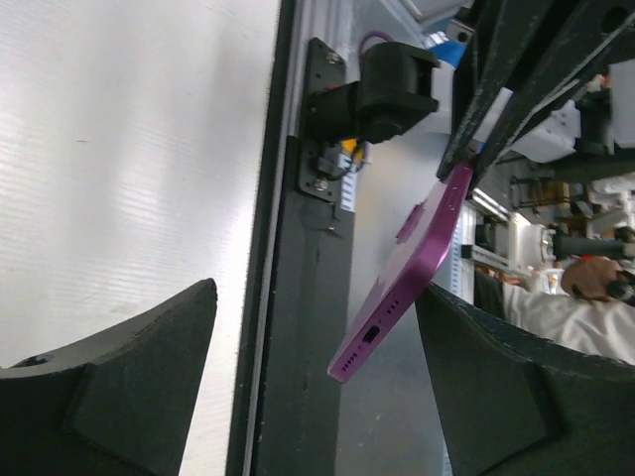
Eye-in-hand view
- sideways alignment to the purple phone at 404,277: 2.7 centimeters right
